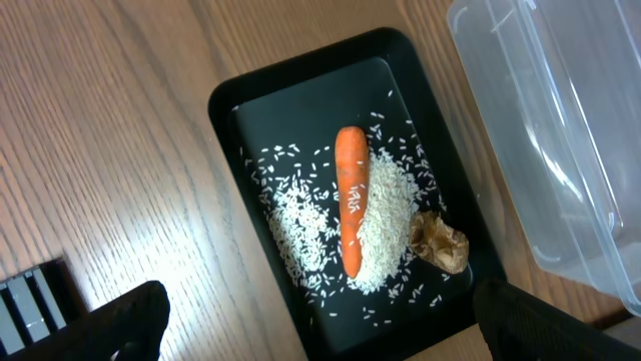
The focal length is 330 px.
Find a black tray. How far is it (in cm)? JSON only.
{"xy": [283, 105], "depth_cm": 30.9}
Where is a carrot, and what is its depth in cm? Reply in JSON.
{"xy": [353, 161], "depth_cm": 29.0}
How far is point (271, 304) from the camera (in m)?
0.300
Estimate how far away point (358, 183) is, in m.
0.290
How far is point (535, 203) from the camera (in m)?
0.302
